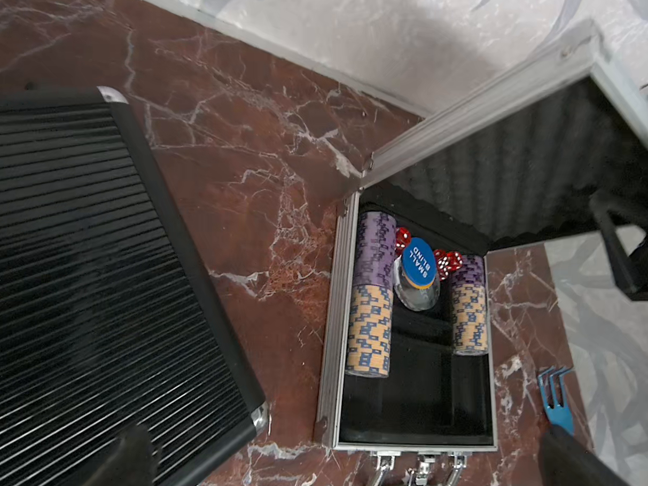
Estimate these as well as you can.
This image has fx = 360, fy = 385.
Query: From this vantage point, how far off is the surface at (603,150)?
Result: 26.3 centimetres
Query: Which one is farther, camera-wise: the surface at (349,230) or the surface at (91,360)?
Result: The surface at (349,230)
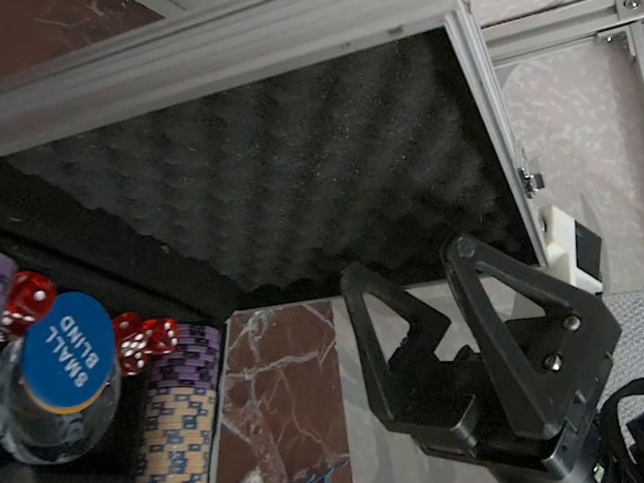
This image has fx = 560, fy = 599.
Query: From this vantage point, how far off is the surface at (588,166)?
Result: 55.7 centimetres
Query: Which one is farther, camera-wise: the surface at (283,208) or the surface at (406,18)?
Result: The surface at (283,208)
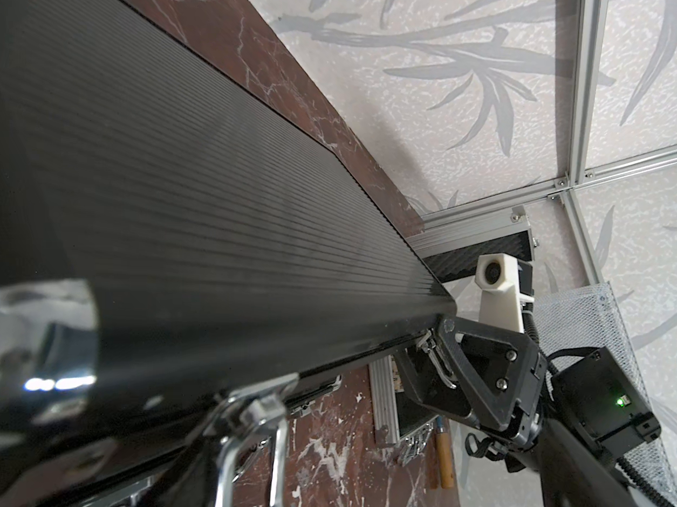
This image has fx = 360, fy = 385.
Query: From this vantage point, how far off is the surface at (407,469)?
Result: 53.2 centimetres
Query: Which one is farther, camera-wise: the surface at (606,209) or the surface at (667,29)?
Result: The surface at (606,209)
